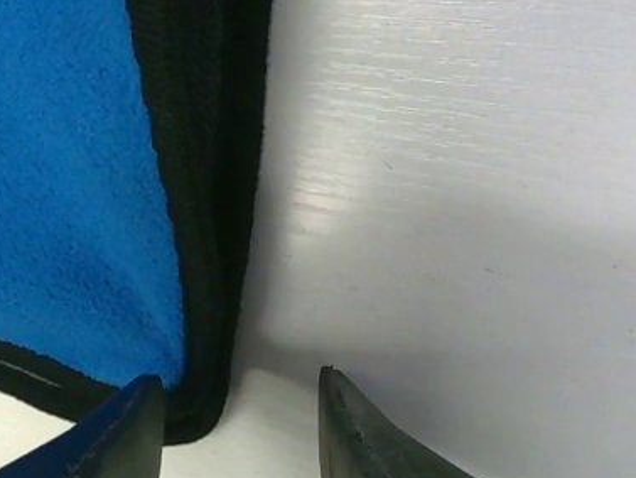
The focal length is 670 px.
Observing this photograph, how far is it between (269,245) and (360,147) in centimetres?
3.0

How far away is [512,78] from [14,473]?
9.5cm

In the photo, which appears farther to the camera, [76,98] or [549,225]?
[76,98]

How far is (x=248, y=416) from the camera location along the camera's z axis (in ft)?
0.523

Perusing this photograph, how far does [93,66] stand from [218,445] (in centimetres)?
9.6

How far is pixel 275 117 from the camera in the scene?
13.0 centimetres

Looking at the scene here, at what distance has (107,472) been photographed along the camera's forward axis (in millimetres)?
88

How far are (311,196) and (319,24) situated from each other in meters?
0.032

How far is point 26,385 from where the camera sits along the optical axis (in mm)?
183

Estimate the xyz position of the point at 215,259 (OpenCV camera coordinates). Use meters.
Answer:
(-0.022, 0.004, 0.141)

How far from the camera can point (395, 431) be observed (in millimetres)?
104

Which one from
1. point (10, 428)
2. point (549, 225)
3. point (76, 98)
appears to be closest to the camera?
point (549, 225)

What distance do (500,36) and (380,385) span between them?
0.235 ft

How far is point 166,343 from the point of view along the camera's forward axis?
153 millimetres

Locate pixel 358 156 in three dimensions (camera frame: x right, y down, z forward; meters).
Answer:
(0.007, -0.015, 0.126)

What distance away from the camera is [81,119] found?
0.144 meters

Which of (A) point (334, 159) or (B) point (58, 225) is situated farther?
(B) point (58, 225)

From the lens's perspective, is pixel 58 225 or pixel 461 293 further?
pixel 58 225

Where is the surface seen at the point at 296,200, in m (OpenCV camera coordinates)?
(-0.005, -0.008, 0.135)

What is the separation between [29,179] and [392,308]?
94 millimetres

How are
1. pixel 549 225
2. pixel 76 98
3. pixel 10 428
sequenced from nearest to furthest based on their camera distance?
1. pixel 549 225
2. pixel 76 98
3. pixel 10 428

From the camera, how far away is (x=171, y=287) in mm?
147

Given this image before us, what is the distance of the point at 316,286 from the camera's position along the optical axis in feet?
0.456
